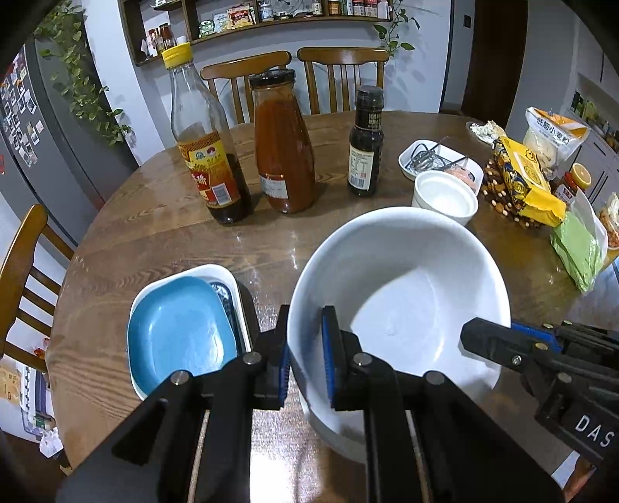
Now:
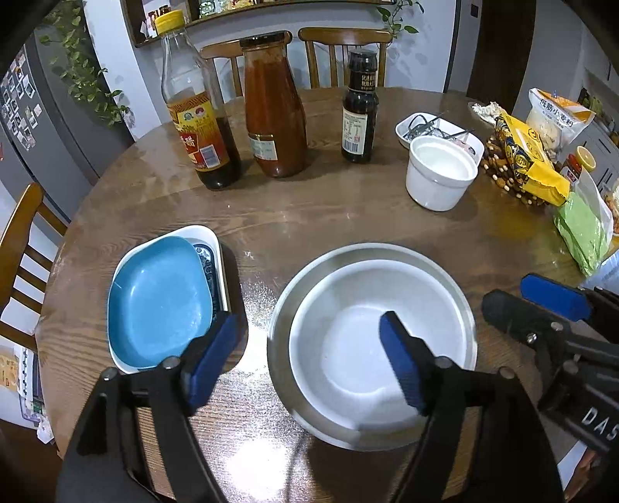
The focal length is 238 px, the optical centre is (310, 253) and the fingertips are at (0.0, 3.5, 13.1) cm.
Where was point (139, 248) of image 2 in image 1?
[155, 285]
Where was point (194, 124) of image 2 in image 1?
[205, 163]
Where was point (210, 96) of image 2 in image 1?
[220, 133]
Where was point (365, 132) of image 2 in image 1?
[371, 168]
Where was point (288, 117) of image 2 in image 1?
[298, 156]
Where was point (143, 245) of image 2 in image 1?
[159, 282]
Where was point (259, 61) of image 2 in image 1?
[270, 102]
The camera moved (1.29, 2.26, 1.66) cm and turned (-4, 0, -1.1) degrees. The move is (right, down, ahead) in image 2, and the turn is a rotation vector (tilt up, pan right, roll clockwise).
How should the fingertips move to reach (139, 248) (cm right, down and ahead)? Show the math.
Same point in image 1: (155, 285)
Lens distortion: too large to triangulate
Depth by eye ≈ 21.8 cm
Right of the camera ≈ -19.5 cm
Down from the camera ≈ -0.5 cm
Offset = (right, down, depth) − fingertips = (-19.5, -0.5, 21.8) − (0.0, 3.5, 13.1) = (-19.5, -4.0, 8.7) cm
Between the fingers? no
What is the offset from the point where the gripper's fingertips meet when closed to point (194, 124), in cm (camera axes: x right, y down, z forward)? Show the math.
Same point in image 1: (205, 163)
Lens distortion: too large to triangulate
Depth by eye ≈ 20.9 cm
Right of the camera ≈ -12.7 cm
Down from the camera ≈ -14.0 cm
Offset = (right, down, depth) − fingertips = (-12.7, -14.0, 20.9) − (0.0, 3.5, 13.1) = (-12.7, -17.5, 7.8) cm
Between the fingers? no
